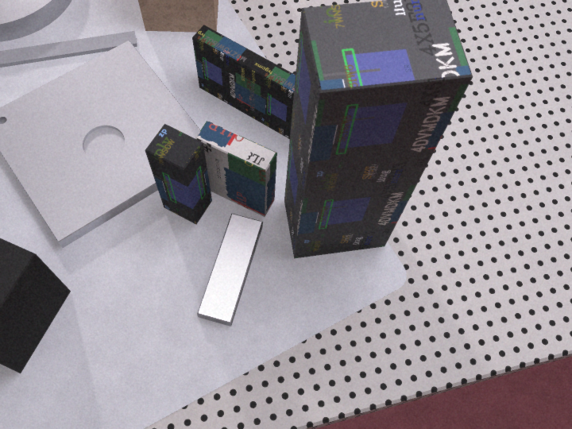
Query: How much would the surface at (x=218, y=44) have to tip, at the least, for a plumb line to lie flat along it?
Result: Roughly 89°.
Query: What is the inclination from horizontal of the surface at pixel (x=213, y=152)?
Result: Roughly 90°.
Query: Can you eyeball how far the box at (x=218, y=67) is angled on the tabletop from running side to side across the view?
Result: Roughly 33°.
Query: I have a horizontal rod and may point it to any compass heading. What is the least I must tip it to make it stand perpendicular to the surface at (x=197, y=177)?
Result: Roughly 0°.
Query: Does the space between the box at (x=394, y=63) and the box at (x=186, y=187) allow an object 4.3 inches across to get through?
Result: No.
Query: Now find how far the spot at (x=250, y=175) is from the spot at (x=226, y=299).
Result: Roughly 3.3 inches.
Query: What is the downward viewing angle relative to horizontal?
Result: Roughly 66°.
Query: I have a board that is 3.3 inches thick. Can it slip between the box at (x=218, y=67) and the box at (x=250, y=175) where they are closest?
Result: No.
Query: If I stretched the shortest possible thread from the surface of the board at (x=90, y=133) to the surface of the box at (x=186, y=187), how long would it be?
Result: Roughly 0.2 inches.
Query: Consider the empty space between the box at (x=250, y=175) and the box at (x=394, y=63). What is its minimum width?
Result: Roughly 0.3 inches.
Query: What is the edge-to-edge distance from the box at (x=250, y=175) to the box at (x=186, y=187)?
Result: Roughly 0.2 inches.
